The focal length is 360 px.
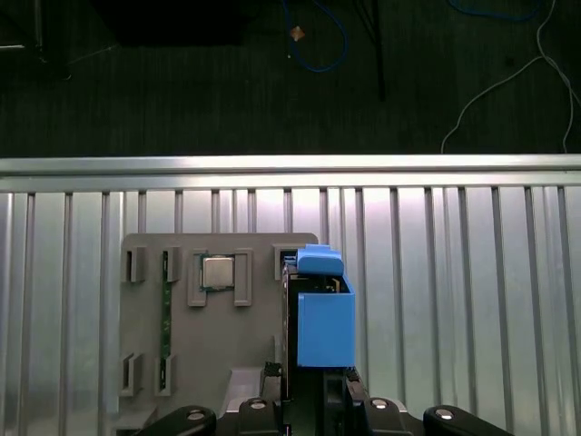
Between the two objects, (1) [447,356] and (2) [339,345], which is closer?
(2) [339,345]

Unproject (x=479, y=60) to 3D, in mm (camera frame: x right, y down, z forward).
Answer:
(703, -601, 1320)

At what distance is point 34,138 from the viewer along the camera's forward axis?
3.973 feet

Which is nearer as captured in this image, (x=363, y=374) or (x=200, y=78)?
(x=363, y=374)

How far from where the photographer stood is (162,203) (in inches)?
15.40

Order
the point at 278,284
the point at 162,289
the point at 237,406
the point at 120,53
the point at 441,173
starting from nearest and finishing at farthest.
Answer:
the point at 237,406 < the point at 162,289 < the point at 278,284 < the point at 441,173 < the point at 120,53

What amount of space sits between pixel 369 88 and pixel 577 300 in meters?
1.05

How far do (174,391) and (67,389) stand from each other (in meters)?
0.11

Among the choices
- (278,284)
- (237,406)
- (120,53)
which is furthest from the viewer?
(120,53)

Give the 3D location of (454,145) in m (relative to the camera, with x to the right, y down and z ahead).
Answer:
(0.588, -0.275, 1.282)

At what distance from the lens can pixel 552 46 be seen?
52.87 inches

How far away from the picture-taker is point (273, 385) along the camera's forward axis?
12.9 cm

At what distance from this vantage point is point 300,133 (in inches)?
49.28

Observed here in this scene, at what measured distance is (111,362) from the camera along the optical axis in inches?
14.72

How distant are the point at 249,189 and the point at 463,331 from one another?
0.28 metres

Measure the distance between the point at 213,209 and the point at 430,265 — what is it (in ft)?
0.82

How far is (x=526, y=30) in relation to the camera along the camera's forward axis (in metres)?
1.34

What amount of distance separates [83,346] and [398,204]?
373mm

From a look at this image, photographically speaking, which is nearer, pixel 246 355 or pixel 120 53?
pixel 246 355

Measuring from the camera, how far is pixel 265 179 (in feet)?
1.31

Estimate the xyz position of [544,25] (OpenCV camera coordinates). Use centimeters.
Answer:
(96.3, -74.5, 134.9)

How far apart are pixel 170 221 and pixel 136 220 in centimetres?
3.6

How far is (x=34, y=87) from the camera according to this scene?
4.023ft
